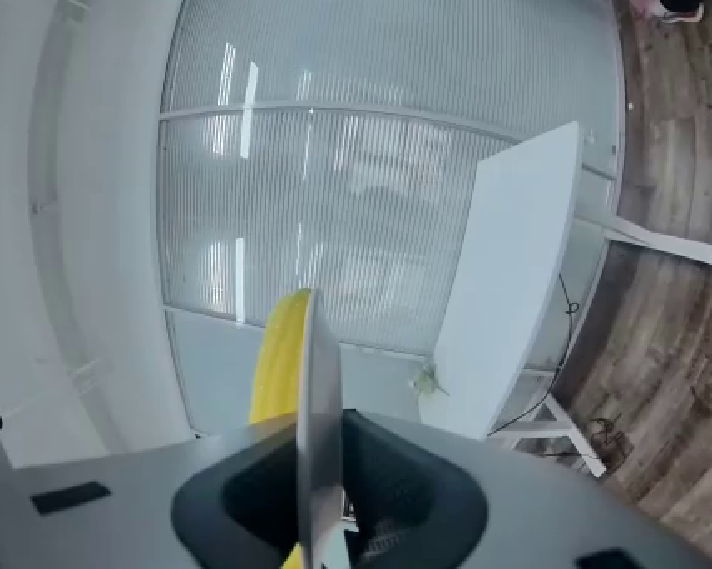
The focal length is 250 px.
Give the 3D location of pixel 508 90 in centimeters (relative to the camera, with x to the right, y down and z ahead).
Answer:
(66.3, -82.1, 84.2)

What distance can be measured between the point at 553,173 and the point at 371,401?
1.303 meters

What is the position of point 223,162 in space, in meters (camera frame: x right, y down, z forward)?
(-0.616, -0.586, 1.028)

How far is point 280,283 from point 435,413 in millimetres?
922

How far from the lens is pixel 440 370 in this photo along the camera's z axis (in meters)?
1.057

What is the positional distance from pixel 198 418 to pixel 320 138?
201.0cm

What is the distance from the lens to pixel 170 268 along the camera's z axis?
1.213 m

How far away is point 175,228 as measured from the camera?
114.3 cm

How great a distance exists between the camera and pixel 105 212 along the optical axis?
1.107m

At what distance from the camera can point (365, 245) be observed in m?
1.098

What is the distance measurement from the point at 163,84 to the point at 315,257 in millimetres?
1244

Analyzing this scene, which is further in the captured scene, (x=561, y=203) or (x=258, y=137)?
(x=258, y=137)

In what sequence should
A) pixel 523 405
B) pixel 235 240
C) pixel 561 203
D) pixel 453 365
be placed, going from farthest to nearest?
pixel 523 405 → pixel 235 240 → pixel 453 365 → pixel 561 203

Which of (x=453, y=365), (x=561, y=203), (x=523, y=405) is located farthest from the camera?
(x=523, y=405)

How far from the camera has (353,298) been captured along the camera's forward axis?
1173 millimetres

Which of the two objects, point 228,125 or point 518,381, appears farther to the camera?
point 518,381

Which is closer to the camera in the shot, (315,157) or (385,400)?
(315,157)

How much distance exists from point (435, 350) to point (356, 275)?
527 mm

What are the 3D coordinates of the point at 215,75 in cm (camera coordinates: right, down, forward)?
(-64.8, -101.0, 89.1)

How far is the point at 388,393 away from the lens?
1.311 meters

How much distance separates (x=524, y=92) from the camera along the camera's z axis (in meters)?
0.835

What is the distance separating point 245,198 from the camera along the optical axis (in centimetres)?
107.4

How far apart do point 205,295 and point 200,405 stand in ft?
2.927
